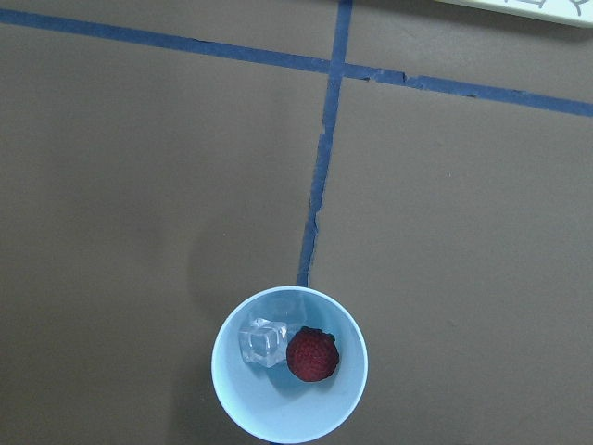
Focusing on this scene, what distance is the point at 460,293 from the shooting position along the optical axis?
0.986 feet

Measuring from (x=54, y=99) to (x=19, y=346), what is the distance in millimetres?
169

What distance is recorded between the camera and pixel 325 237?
11.76 inches

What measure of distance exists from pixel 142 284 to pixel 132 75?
0.472 feet

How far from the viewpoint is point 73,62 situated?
297mm

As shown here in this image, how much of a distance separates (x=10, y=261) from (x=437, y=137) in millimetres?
306

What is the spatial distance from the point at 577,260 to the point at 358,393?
7.90 inches

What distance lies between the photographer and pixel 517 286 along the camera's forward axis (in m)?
0.302

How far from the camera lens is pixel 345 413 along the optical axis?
21.1 cm

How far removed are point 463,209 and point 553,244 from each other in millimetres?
69

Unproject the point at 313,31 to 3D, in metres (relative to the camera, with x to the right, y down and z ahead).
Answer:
(0.012, -0.136, 0.303)

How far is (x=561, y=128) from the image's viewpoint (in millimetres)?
306

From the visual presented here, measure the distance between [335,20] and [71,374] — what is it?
30.4 cm

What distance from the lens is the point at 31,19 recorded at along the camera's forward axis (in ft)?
0.973

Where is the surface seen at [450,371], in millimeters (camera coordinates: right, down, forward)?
(107, 101, 299)

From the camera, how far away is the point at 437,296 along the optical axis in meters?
0.300

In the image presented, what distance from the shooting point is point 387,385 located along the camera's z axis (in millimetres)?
297

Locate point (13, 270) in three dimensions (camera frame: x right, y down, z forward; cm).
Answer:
(-19.2, 3.1, 29.1)
